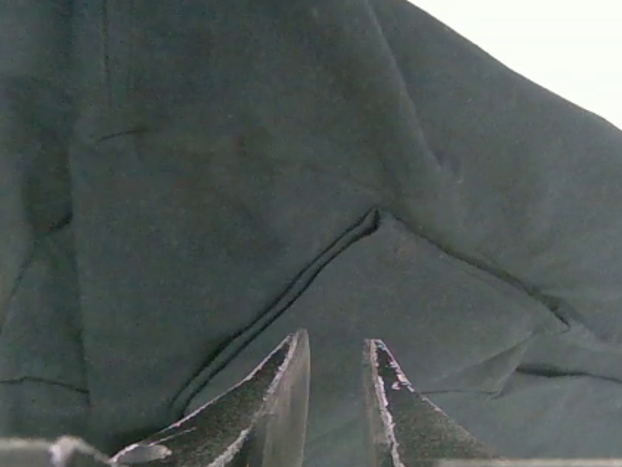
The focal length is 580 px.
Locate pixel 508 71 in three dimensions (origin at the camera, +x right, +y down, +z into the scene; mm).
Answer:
(74, -60, 214)

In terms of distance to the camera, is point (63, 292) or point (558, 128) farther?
point (558, 128)

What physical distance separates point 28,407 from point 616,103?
265 millimetres

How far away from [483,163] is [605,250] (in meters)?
0.100

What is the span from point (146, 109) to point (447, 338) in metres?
0.157

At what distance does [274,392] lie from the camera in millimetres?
121

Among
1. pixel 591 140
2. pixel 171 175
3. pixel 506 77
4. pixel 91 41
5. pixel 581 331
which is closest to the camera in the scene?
pixel 91 41

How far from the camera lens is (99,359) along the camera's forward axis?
0.204 m

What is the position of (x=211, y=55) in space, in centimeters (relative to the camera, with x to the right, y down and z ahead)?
(-2.9, -5.2, 17.6)

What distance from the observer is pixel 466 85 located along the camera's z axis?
20.9 centimetres

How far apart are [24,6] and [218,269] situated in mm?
95

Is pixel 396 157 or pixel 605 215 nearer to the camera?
pixel 396 157

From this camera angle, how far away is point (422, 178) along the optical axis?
0.214 meters

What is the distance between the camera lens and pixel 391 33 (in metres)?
0.194

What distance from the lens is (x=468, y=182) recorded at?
0.733ft

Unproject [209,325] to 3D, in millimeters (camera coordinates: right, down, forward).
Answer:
(-37, 34, 213)

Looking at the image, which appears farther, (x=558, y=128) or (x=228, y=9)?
(x=558, y=128)

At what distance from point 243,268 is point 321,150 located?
0.164 ft

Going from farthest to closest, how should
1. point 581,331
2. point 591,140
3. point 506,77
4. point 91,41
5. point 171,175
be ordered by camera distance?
1. point 581,331
2. point 591,140
3. point 506,77
4. point 171,175
5. point 91,41

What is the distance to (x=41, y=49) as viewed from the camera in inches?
6.35

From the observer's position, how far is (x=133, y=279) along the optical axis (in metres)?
0.197

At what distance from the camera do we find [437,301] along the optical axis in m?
0.245

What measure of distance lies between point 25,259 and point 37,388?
47 mm
